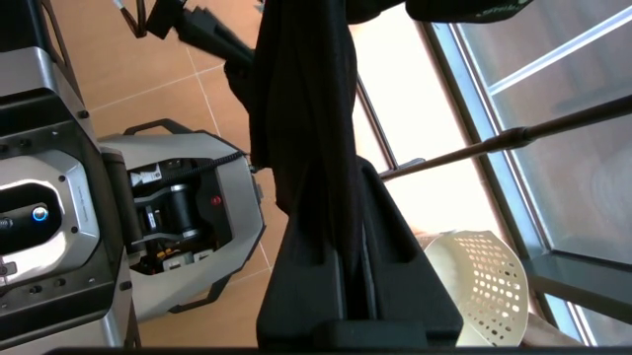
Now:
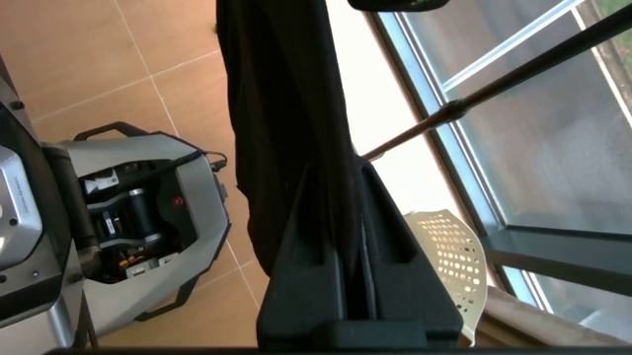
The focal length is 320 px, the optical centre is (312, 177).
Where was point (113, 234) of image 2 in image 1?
[154, 228]
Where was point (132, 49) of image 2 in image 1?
[182, 47]
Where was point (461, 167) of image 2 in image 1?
[506, 184]
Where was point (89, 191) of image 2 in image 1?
[134, 184]
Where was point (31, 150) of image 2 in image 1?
[92, 158]
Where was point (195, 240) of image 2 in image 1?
[230, 239]
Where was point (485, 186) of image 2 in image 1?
[531, 206]
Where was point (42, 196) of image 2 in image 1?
[100, 204]
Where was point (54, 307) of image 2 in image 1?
[107, 315]
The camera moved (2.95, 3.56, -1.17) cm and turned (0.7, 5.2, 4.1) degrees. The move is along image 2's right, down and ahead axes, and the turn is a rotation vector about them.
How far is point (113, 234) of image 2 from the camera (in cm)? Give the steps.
Match in image 1: (154, 228)
Lens distortion: small
Corrected for the turn = (154, 228) rotated by (-0.7, -5.2, -4.1) degrees = (120, 248)
Parallax in y = 248 - 234 = 14 px
Pixels from centre = 248 - 177 = 71 px
Depth = (focal length * move down - pixels from centre * move ahead) / parallax = (320 * 3.56 - 71 * (-1.17)) / 14 = (1139.2 - (-83.07)) / 14 = 1222.27 / 14 = 87.3 cm
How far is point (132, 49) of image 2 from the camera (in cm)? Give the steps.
Match in image 1: (182, 47)
Lens distortion: small
Corrected for the turn = (182, 47) rotated by (-0.7, -5.2, -4.1) degrees = (138, 57)
Parallax in y = 57 - 49 = 8 px, too small to triangulate
Estimated depth ≈ 126.7 cm
